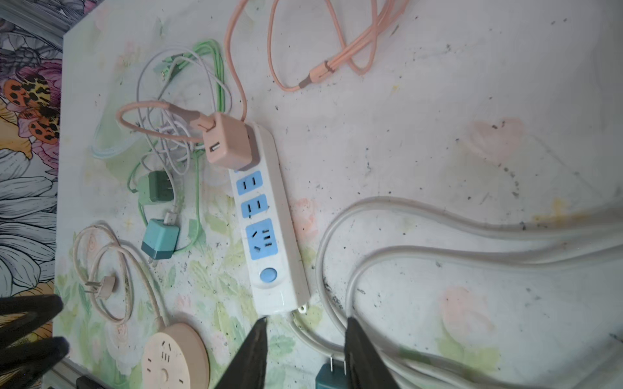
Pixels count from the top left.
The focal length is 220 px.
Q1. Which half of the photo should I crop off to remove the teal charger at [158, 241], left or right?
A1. left

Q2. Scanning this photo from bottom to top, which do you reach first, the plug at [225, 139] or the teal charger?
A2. the teal charger

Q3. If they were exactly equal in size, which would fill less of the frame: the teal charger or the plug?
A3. the teal charger

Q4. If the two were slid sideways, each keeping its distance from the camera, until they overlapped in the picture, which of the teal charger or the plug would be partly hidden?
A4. the teal charger

